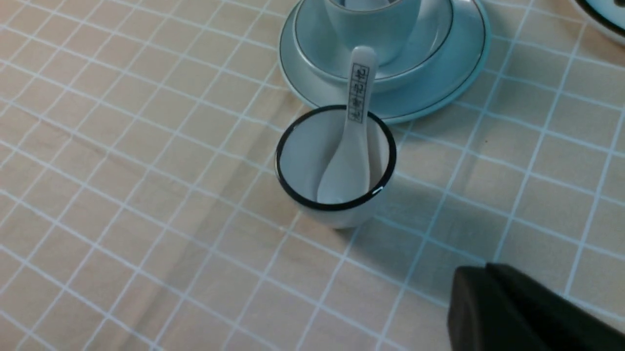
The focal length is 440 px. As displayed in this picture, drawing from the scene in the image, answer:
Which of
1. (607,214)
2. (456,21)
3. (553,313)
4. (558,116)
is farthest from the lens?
(456,21)

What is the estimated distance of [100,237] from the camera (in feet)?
1.21

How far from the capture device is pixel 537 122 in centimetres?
35.1

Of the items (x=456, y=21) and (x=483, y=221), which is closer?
(x=483, y=221)

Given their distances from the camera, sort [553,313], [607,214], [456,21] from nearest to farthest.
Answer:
[553,313] < [607,214] < [456,21]

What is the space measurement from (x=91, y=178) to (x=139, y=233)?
80 millimetres

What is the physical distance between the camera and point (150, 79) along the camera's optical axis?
43.9 centimetres

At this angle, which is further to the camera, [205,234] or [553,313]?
[205,234]

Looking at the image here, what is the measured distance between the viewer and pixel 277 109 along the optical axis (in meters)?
0.40

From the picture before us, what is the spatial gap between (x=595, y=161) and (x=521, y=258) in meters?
0.10

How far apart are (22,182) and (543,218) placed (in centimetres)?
44.3

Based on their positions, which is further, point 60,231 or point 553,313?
point 60,231

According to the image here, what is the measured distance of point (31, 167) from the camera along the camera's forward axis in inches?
16.33

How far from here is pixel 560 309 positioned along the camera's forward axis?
0.304 ft

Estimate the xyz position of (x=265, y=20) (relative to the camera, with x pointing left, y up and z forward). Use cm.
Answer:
(5.6, 16.5, 44.9)

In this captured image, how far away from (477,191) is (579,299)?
97 millimetres

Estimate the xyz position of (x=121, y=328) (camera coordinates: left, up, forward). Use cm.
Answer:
(14.9, -10.8, 33.1)

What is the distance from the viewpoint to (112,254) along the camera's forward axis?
36.0 cm

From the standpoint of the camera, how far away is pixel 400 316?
303 millimetres

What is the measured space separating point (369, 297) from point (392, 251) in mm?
37

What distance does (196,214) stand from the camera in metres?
0.36

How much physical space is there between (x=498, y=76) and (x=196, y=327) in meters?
0.31

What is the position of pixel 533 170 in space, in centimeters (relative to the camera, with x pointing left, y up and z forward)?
(-16.0, 1.0, 33.4)
